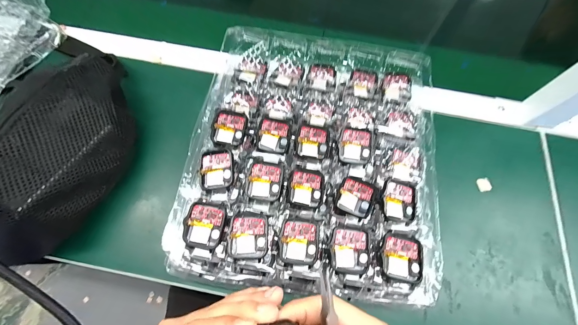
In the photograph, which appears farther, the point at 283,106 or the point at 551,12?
the point at 551,12

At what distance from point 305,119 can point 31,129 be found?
0.936 feet

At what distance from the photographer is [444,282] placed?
312mm

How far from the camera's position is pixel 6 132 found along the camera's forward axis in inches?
10.06

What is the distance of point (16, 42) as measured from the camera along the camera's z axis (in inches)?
14.54

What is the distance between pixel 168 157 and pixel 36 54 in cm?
23.3

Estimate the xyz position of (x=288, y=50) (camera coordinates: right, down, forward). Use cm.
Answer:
(-0.1, -14.6, 34.4)

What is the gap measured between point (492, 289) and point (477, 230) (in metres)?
0.068

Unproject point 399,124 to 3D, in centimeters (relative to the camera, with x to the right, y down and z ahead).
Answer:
(13.3, -4.6, 31.7)

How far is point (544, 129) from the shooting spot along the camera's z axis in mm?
385

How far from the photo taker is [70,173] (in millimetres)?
281

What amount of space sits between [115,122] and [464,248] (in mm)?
450

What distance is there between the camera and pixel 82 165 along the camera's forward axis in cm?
28.9

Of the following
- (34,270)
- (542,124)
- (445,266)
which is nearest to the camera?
(445,266)

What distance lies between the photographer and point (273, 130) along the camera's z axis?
1.009ft

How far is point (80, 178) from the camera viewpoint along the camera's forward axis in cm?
29.0

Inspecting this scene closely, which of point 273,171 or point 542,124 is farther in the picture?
point 542,124

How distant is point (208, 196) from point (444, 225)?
0.971 feet

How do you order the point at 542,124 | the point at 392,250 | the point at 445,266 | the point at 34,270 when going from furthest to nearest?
1. the point at 34,270
2. the point at 542,124
3. the point at 445,266
4. the point at 392,250

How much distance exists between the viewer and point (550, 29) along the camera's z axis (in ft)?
3.105

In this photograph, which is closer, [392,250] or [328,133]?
[392,250]

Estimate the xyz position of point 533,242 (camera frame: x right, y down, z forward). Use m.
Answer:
(0.302, 0.098, 0.326)

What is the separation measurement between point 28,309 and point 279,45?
45.52 inches
